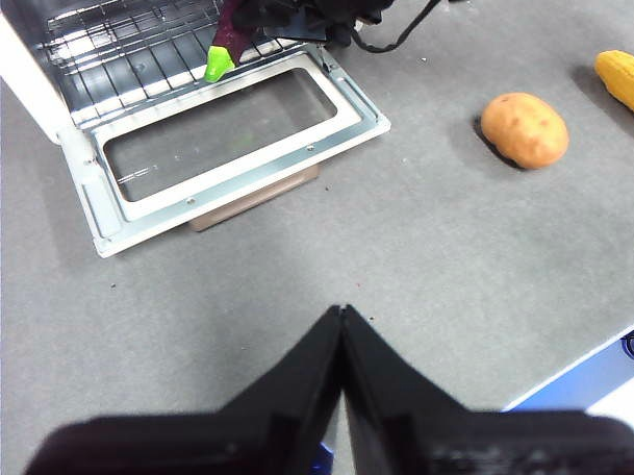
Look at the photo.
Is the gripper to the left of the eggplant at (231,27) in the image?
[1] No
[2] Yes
[1]
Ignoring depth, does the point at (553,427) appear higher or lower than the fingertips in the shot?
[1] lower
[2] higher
[1]
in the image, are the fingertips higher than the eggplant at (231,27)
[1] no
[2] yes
[1]
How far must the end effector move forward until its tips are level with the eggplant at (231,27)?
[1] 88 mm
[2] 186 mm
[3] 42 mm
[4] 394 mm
[4]
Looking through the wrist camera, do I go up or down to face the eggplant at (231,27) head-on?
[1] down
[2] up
[2]
